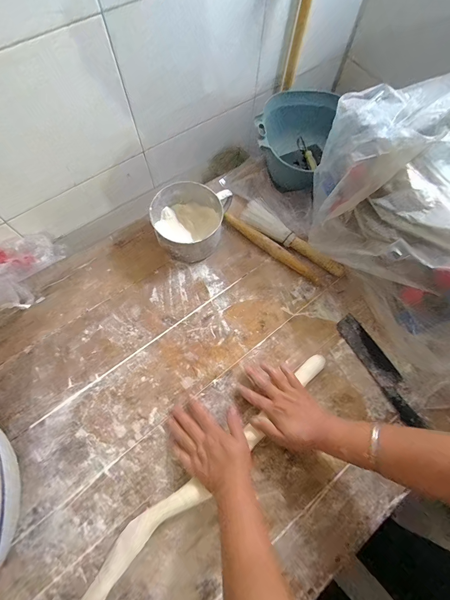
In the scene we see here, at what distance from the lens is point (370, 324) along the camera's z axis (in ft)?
1.89

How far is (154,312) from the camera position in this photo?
0.58 m

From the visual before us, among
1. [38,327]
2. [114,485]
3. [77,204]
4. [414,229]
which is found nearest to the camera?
[414,229]

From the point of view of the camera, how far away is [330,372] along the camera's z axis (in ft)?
1.78

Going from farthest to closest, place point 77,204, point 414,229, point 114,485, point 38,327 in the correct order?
point 77,204
point 38,327
point 114,485
point 414,229

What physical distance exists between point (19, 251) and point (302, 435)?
0.67m

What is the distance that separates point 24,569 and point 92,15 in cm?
83.1

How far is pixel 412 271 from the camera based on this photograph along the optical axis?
414mm

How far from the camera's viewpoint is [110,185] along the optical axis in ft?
2.25

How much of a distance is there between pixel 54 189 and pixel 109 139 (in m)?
0.16

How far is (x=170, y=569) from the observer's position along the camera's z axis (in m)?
0.43

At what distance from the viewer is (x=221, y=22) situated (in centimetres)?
55.0

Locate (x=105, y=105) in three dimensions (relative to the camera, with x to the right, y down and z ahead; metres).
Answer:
(-0.222, -0.360, 0.521)

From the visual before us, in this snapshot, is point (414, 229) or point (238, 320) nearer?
point (414, 229)

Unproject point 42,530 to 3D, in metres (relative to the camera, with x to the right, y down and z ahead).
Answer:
(-0.286, 0.362, 0.441)

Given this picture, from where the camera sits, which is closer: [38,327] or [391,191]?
[391,191]

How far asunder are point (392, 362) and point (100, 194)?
75.5 cm

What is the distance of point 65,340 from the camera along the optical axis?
55.2 centimetres

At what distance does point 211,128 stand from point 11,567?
0.93m

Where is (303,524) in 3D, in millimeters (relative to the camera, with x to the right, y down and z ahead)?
(126, 361, 453)

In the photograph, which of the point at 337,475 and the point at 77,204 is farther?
the point at 77,204

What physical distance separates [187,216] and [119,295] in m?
0.23

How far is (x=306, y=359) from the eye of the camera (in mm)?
544
